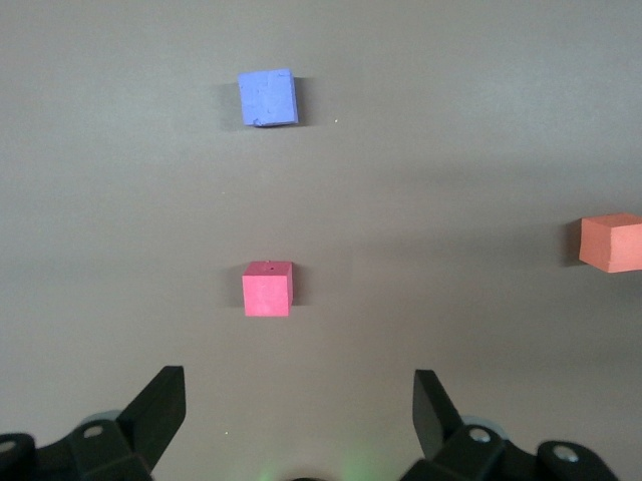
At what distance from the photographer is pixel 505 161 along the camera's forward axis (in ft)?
1.727

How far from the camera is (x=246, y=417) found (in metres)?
0.640

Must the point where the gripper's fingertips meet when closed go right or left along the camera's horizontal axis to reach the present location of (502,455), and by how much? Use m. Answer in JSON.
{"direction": "right", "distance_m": 0.056}

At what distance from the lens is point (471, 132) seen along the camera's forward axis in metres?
0.517

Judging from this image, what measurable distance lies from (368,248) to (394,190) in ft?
0.292

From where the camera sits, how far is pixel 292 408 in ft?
2.080

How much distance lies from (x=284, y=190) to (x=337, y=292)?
16.8 cm

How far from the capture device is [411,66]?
0.496m

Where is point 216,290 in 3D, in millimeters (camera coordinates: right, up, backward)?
(-161, -68, -581)

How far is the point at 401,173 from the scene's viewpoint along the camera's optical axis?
0.533 m

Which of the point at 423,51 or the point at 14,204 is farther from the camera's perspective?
the point at 14,204

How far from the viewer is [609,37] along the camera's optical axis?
1.588 ft

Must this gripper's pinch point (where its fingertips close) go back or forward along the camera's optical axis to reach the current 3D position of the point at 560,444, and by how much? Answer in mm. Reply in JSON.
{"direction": "back", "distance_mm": 65}

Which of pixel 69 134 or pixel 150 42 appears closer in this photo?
pixel 150 42

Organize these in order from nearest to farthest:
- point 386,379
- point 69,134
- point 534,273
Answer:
1. point 69,134
2. point 534,273
3. point 386,379

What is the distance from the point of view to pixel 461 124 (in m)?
0.514

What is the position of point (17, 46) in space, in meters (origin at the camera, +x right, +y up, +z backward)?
(-0.392, 0.254, -0.495)

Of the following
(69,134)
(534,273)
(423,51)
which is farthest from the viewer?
(534,273)

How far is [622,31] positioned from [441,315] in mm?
433

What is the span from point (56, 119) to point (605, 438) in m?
0.967

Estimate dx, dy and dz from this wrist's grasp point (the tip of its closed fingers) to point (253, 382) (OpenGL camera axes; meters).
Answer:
(-0.103, -0.159, -0.458)

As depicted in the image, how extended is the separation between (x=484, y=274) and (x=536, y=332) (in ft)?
0.428

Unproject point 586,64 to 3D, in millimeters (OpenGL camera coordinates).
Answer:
(335, 231, -493)

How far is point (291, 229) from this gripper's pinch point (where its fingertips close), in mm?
402

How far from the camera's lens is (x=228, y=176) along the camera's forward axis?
1.762 feet

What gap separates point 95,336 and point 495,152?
65.2cm
